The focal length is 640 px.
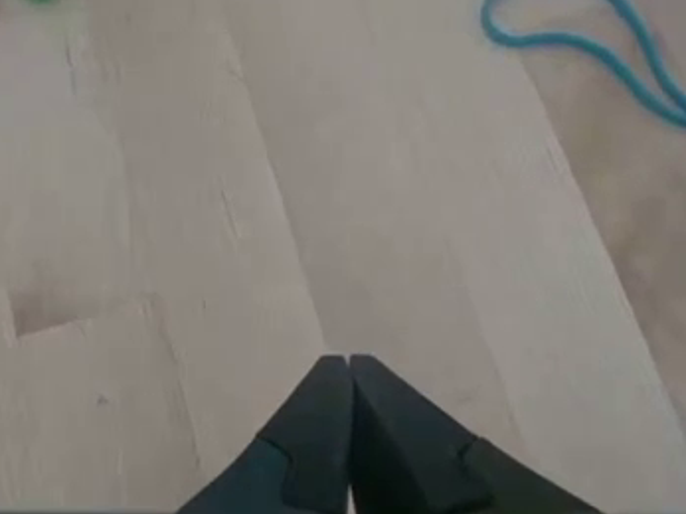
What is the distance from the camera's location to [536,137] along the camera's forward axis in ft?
0.729

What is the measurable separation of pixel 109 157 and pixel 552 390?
0.161 m

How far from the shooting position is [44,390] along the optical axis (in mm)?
190

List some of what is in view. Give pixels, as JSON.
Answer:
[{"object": "blue figure-eight band", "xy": [679, 91]}]

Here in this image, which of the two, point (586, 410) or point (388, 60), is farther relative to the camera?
point (388, 60)

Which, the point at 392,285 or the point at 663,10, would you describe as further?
the point at 663,10

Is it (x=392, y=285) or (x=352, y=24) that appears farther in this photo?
(x=352, y=24)

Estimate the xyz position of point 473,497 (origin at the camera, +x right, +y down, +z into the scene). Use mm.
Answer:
(13, 23, 63)

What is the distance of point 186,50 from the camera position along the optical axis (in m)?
0.228

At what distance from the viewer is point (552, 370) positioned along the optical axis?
19.9 centimetres

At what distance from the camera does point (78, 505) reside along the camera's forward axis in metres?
0.180

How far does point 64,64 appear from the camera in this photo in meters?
0.225

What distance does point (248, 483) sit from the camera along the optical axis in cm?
6.3

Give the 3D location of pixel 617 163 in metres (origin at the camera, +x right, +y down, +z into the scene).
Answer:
(0.089, -0.030, 0.221)

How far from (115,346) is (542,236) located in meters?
0.139

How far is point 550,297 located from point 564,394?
30 mm

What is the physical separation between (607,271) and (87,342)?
0.164 meters

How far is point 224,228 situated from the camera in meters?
0.208
